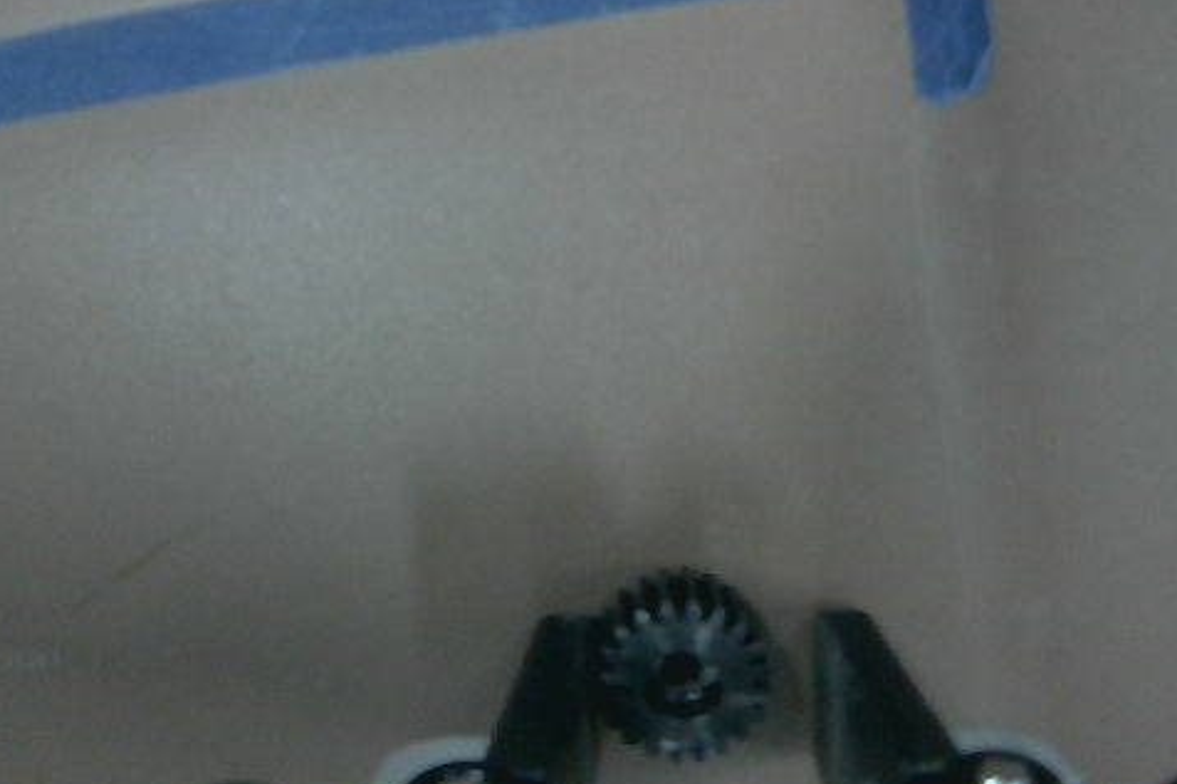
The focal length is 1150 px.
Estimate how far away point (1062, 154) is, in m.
0.142
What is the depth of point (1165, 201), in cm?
14.4
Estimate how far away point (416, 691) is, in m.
0.153
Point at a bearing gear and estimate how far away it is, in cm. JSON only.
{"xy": [686, 656], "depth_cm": 14.4}
